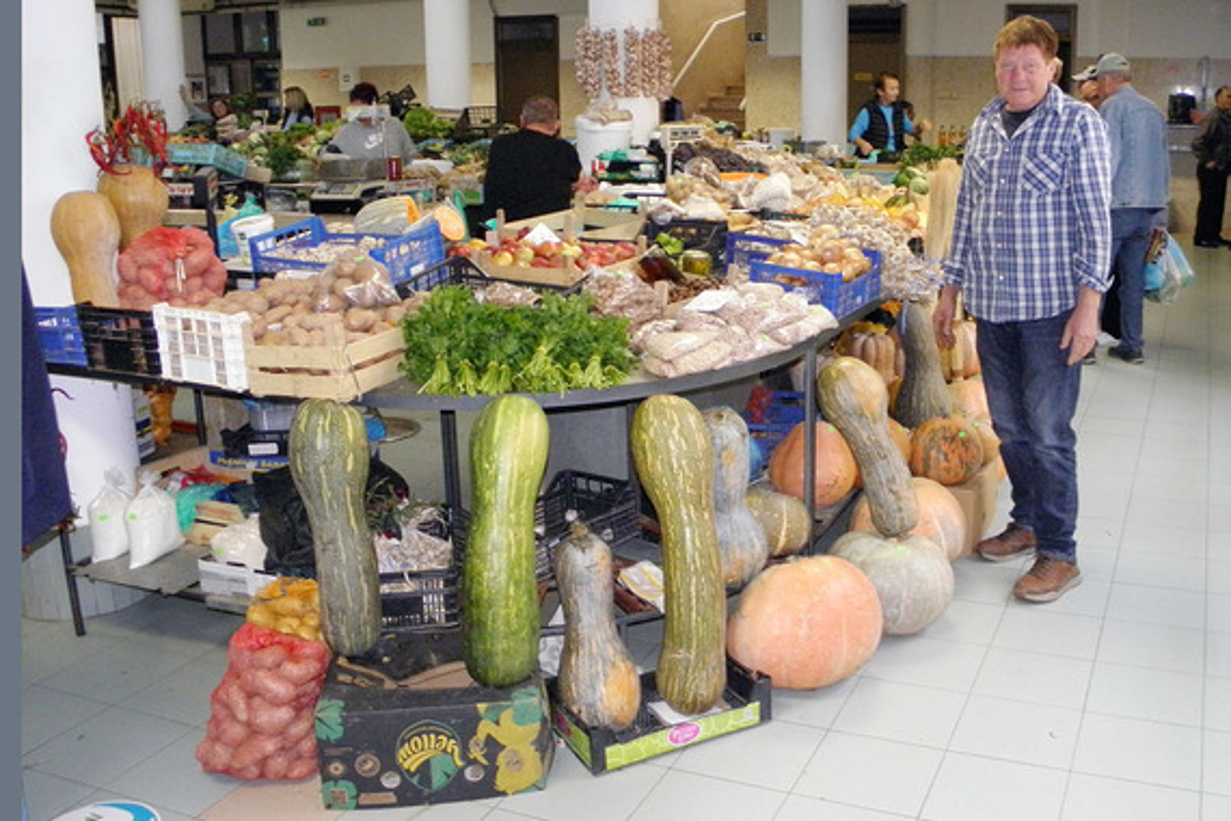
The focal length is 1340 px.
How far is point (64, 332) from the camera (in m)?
4.617
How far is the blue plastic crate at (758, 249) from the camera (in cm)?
573.0
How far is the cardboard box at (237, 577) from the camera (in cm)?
464.5
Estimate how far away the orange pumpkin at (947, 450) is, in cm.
547.7
